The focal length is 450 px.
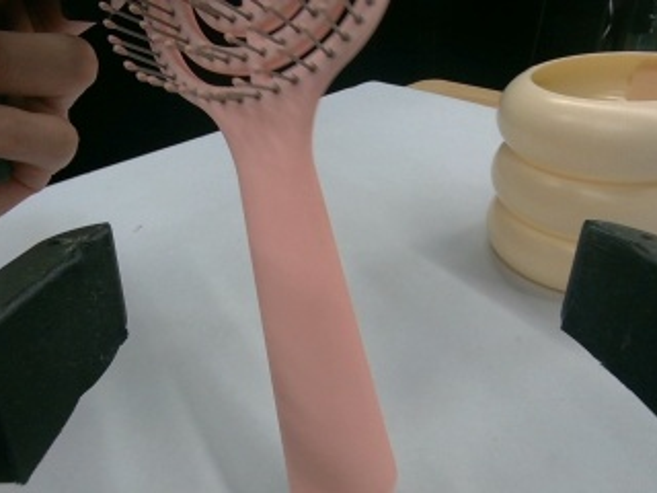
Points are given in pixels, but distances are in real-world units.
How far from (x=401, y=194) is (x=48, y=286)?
0.30 metres

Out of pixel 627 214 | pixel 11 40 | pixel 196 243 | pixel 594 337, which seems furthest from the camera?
pixel 196 243

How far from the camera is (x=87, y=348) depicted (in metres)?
0.08

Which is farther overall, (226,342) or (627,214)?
(226,342)

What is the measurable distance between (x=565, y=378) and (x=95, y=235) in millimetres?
195

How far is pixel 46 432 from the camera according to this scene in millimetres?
65

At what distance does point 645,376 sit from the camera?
0.08m

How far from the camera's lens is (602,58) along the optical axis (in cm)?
24.4

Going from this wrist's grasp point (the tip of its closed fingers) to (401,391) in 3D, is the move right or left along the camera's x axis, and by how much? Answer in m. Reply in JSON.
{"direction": "right", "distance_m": 0.028}

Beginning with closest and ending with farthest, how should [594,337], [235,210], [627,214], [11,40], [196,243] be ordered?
[594,337] < [11,40] < [627,214] < [196,243] < [235,210]

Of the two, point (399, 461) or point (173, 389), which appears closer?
point (399, 461)

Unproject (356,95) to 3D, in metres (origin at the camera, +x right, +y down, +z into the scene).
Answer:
(0.034, -0.189, 0.560)

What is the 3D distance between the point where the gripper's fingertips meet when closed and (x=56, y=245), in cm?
6.4

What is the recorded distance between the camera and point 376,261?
0.28 metres

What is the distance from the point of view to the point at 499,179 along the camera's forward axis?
238 millimetres

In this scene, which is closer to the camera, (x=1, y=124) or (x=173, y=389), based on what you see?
(x=1, y=124)

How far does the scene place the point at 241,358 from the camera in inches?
8.82

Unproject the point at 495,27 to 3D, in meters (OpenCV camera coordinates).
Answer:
(0.439, -0.575, 1.184)

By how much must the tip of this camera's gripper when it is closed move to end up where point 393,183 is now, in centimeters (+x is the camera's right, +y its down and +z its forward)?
(4.7, -5.6, 24.5)

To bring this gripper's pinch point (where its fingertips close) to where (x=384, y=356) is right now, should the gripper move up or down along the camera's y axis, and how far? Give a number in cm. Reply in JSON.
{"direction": "down", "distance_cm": 4.6}

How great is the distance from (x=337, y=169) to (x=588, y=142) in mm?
226

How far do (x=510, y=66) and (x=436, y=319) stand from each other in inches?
48.74

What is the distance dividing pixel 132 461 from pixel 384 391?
0.366 ft

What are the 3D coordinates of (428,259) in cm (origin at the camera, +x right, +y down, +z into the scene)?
(6.0, 0.8, 27.4)

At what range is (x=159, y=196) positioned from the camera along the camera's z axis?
14.99 inches

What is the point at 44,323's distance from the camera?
2.55 inches

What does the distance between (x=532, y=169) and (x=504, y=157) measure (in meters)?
0.02
